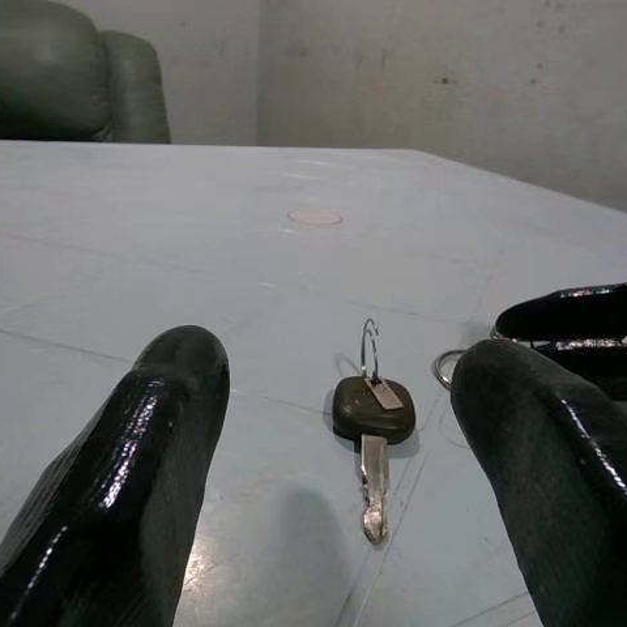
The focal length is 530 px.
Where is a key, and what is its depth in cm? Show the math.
Location: (372, 412)
Opposite edges: (349, 438), (414, 419)
Size in the image = √((414 − 349)² + (438 − 419)²) = 68 px
Real size ≈ 2.8 cm
Distance = focal length × real size ÷ size in the image = 530 × 2.8 ÷ 68 = 21.8 cm
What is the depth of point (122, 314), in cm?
29.3
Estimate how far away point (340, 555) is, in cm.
16.2
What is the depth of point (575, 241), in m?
0.50
